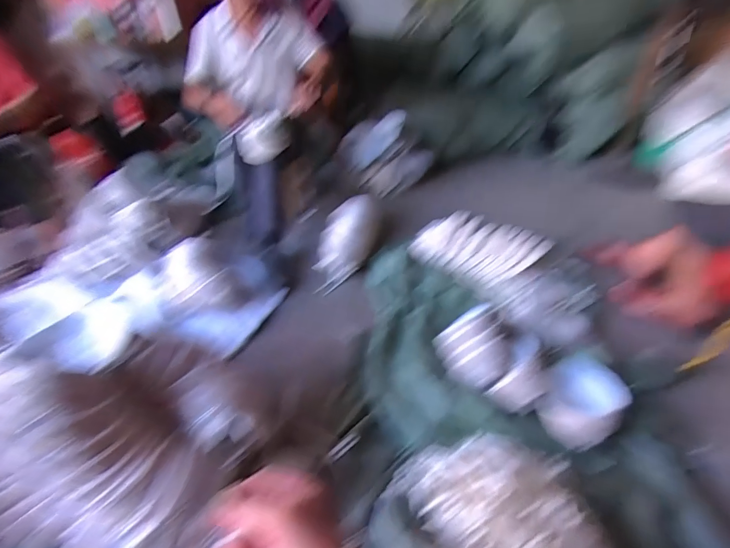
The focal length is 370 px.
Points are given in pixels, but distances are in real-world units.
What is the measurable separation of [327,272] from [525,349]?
0.760 metres

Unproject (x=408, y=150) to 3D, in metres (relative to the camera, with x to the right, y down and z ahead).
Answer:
(0.250, -0.703, 2.080)

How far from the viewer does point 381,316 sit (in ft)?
3.913

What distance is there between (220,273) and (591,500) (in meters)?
1.180

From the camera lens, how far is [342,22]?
6.804 ft

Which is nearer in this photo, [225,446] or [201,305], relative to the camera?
[225,446]

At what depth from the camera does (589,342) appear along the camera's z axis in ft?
3.445

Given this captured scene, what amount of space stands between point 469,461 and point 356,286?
2.490ft

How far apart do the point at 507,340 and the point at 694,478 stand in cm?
46.5

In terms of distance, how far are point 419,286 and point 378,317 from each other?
0.229 m

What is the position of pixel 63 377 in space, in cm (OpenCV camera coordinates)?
(-44.9, 15.4, 54.5)

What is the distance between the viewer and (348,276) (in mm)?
1436

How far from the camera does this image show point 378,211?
1.593 meters

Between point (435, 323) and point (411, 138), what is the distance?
1298mm

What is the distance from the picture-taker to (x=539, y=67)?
240.9 cm

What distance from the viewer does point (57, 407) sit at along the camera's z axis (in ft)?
1.779

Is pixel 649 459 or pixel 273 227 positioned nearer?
pixel 649 459

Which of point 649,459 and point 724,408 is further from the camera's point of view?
point 724,408

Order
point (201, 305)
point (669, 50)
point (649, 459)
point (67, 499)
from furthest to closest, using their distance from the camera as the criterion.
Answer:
1. point (669, 50)
2. point (201, 305)
3. point (649, 459)
4. point (67, 499)

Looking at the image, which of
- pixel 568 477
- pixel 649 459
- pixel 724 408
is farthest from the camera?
pixel 724 408

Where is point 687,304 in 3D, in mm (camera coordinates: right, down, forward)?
(1004, 97, 1141)

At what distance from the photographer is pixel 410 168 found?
84.29 inches

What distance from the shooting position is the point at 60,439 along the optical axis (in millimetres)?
538
